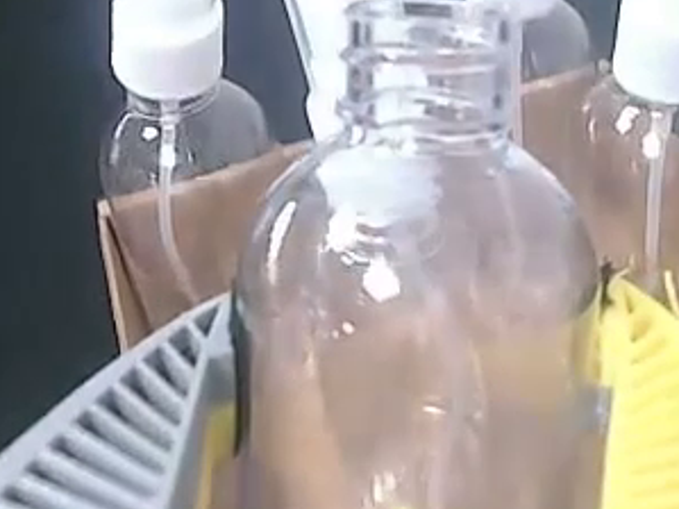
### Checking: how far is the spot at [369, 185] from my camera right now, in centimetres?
I'd estimate 11.3 centimetres.

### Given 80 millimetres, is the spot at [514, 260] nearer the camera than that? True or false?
False

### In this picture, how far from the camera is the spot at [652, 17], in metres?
It's about 0.180 metres away.

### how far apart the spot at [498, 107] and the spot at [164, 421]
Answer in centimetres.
Somewhere around 4.8 centimetres.

